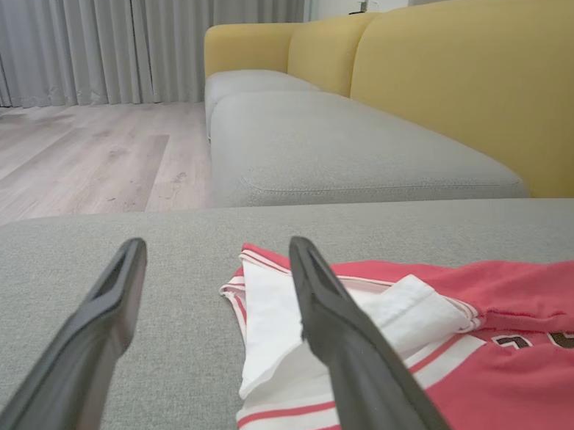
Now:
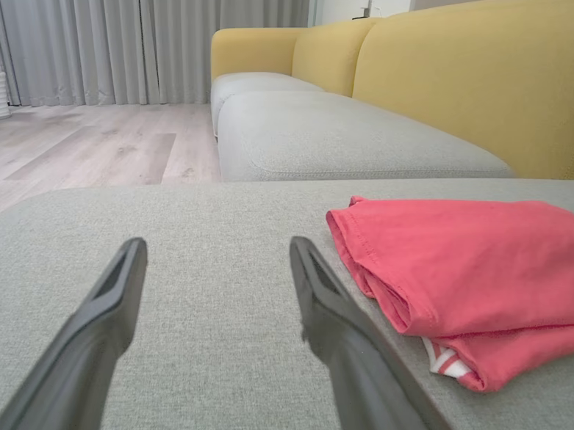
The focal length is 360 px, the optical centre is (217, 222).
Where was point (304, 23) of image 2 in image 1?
[300, 16]
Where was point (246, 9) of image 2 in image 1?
[240, 2]
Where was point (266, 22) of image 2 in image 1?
[260, 15]
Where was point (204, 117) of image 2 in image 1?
[198, 116]
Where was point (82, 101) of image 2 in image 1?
[74, 101]
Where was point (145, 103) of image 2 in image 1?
[139, 102]
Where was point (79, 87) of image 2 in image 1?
[70, 87]
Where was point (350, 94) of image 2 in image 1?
[347, 94]
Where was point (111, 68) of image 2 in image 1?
[103, 67]
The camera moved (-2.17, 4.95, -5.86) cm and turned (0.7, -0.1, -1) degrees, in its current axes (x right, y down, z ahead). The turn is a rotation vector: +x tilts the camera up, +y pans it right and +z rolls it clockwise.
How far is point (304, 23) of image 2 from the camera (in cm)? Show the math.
In image 1: (300, 16)
Lens distortion: small
With the camera's turn undone = (300, 16) rotated by (-0.7, 0.1, 1) degrees = (304, 23)
Disparity in x = 304 − 304 = 0 px, too small to triangulate
Depth ≈ 339.0 cm
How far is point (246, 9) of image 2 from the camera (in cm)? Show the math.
In image 1: (240, 2)
Lens distortion: small
With the camera's turn undone = (240, 2) rotated by (-0.7, 0.1, 1) degrees = (244, 8)
Disparity in x = 244 − 246 = -2 px, too small to triangulate
Depth ≈ 333.0 cm
